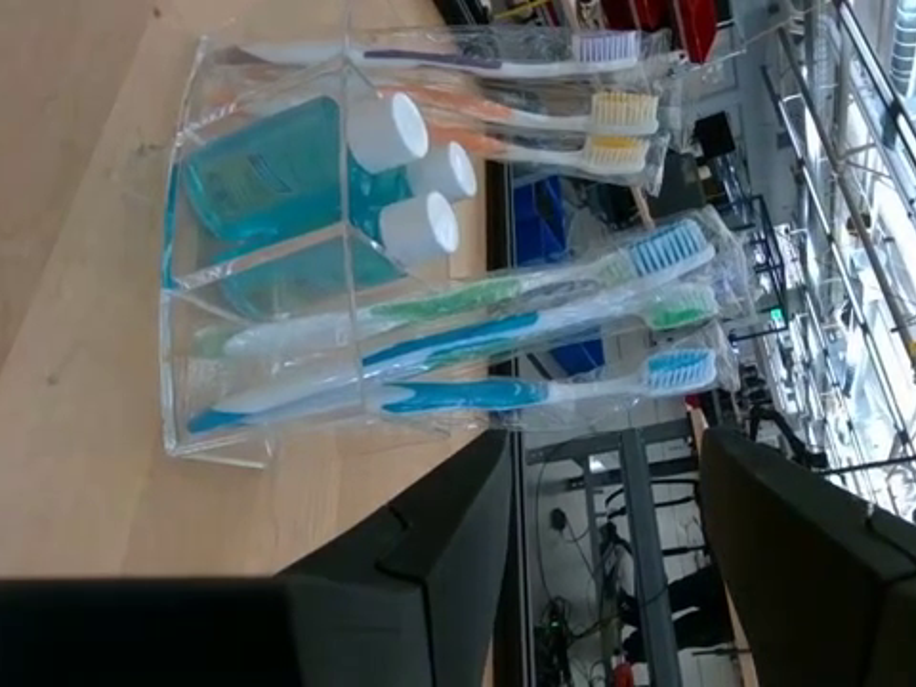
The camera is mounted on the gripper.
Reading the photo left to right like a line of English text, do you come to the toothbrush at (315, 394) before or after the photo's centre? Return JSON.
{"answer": "before"}
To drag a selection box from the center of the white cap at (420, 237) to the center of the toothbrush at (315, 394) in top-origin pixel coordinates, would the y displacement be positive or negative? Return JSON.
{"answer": "positive"}
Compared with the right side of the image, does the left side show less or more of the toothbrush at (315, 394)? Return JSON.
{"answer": "more"}
